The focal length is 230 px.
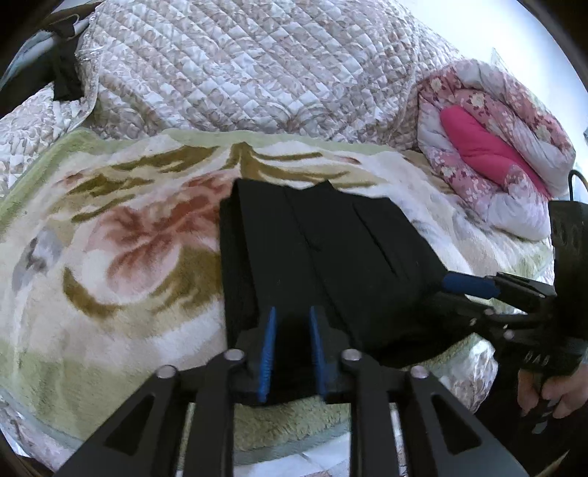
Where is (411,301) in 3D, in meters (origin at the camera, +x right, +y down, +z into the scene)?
(0.093, 0.038, 0.153)

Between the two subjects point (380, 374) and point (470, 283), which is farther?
point (470, 283)

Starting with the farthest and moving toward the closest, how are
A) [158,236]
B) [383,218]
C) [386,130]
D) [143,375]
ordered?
[386,130] > [383,218] > [158,236] > [143,375]

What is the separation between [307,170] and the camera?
337 mm

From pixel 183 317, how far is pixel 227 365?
9.4 cm

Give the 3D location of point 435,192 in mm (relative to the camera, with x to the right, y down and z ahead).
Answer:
(269, -112, 347)

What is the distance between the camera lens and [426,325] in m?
0.142

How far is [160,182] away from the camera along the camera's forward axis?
0.267 metres

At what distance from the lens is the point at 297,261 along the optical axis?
0.538 feet

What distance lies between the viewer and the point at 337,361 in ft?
0.254

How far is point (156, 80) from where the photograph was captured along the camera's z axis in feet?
0.991

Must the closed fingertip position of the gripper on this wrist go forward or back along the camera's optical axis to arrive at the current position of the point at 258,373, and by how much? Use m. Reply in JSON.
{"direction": "back", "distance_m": 0.059}

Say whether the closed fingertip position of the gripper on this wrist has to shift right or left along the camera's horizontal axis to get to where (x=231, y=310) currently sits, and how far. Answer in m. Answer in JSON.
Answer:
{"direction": "left", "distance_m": 0.039}

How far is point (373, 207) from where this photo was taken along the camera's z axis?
241mm

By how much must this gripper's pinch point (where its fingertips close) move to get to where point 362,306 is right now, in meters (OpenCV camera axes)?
(0.050, 0.003, 0.018)

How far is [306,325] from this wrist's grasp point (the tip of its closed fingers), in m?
0.016

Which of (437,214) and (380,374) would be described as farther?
(437,214)

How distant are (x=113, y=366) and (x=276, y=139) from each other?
1.398ft

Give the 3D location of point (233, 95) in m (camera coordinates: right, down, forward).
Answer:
(-0.119, -0.325, 0.375)

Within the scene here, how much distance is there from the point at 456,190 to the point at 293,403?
0.559m

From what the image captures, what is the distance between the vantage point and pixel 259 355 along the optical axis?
0.080 metres

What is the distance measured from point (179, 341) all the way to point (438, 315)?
0.185 metres

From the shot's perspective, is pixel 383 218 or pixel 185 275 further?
pixel 383 218

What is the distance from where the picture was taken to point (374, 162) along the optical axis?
0.427m

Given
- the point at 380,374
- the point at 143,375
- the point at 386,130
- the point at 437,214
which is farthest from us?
the point at 386,130

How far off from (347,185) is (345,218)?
0.132 metres

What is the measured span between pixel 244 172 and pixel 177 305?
230 mm
